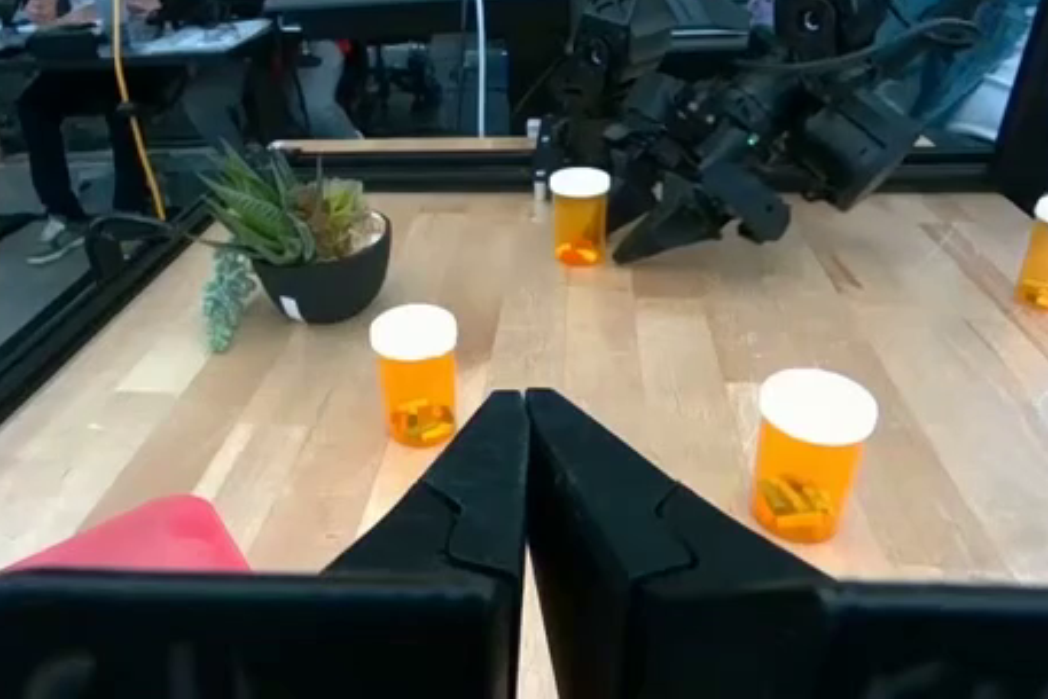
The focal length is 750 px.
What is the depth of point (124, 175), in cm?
255.3
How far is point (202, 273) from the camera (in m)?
0.607
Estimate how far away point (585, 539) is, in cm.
7.0
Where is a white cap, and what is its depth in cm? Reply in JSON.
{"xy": [413, 331], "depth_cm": 38.5}
